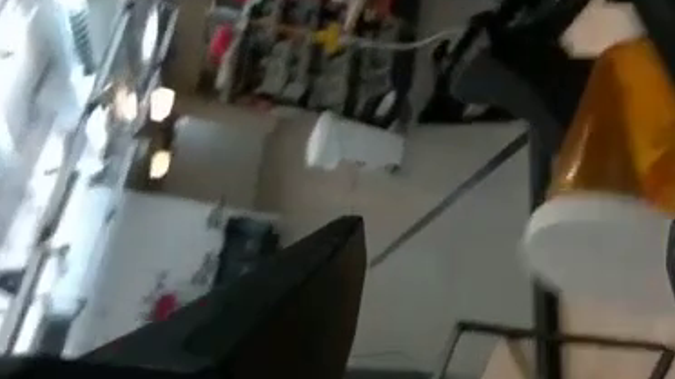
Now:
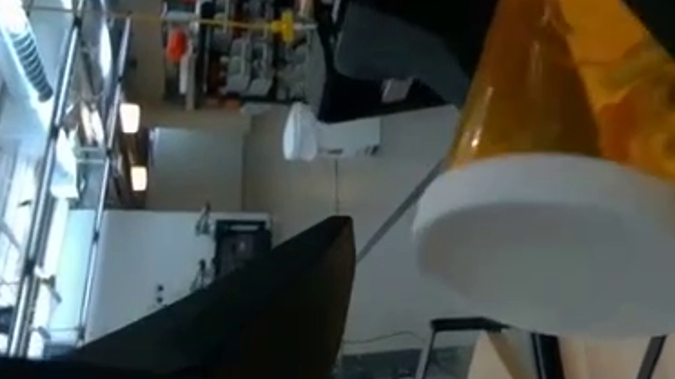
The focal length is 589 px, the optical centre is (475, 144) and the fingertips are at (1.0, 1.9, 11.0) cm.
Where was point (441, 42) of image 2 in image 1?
[528, 86]
